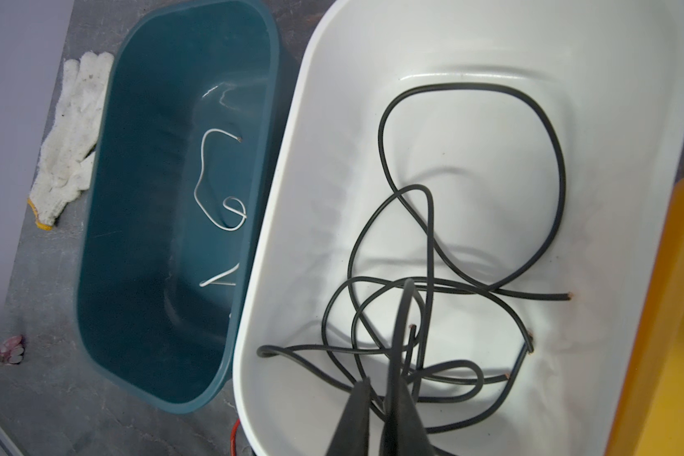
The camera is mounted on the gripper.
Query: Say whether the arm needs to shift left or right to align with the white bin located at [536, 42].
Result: right
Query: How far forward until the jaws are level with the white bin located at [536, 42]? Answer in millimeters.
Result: 102
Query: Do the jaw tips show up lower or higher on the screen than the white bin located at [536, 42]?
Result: lower
